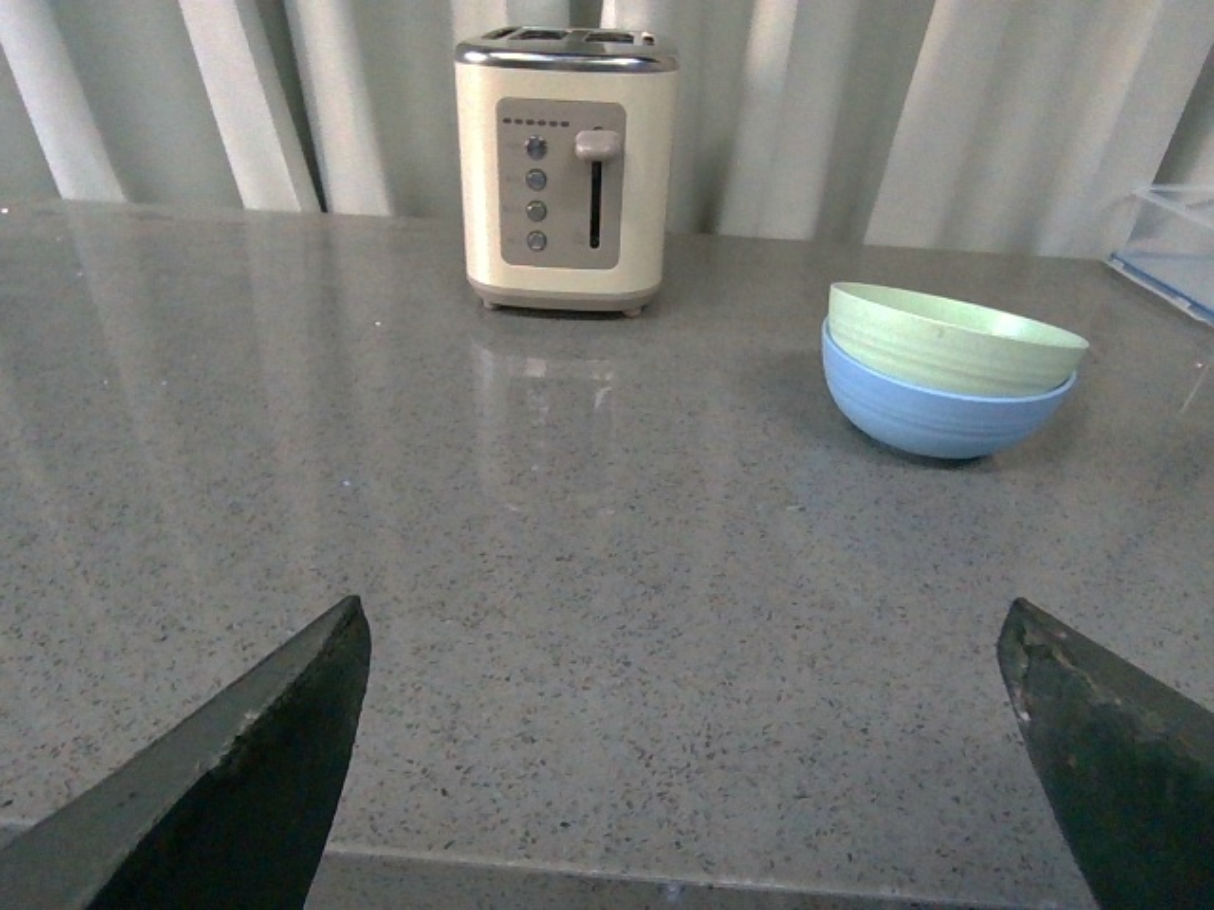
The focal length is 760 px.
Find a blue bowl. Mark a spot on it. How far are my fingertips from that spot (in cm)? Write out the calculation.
Where the fingertips would meet: at (672, 625), depth ≈ 10.2 cm
Blue bowl: at (913, 418), depth ≈ 38.0 cm
Forward = object depth - fingertip depth = 38.0 - 10.2 = 27.8 cm
Right of the fingertips ≈ 14.6 cm
Down from the fingertips ≈ -4.6 cm
Straight-line distance = √(forward² + right² + down²) = √(27.8² + 14.6² + (-4.6)²) = 31.7 cm
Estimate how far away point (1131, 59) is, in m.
0.675
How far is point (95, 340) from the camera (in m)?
0.517
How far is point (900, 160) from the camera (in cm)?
73.3
